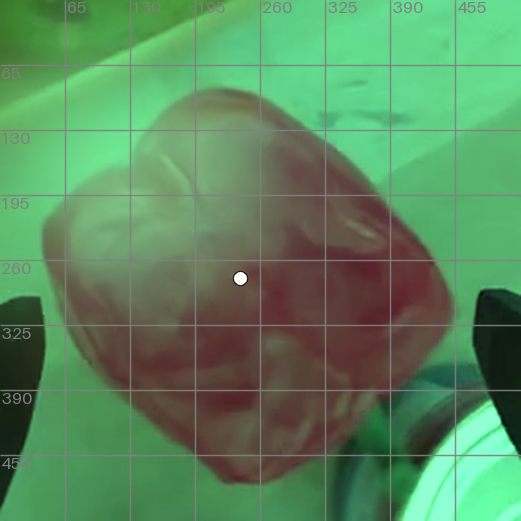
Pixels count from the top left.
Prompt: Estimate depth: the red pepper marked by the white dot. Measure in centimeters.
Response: 11.8 centimetres

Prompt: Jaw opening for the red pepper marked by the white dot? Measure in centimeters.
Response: 6.6 centimetres

